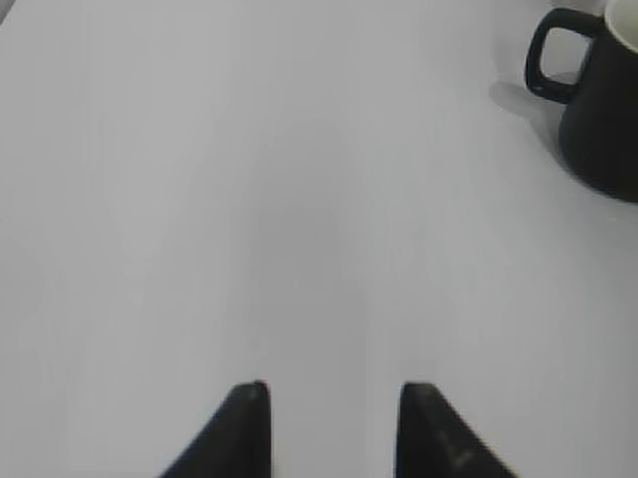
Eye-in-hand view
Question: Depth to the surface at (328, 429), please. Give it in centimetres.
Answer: 30.4 centimetres

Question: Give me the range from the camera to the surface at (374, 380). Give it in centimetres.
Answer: 31.9 centimetres

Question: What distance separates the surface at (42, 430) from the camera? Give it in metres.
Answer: 0.308 metres

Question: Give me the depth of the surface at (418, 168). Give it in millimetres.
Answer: 413 millimetres

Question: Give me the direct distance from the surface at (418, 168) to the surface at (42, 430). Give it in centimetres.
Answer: 24.0 centimetres

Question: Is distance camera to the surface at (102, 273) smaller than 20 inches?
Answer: yep

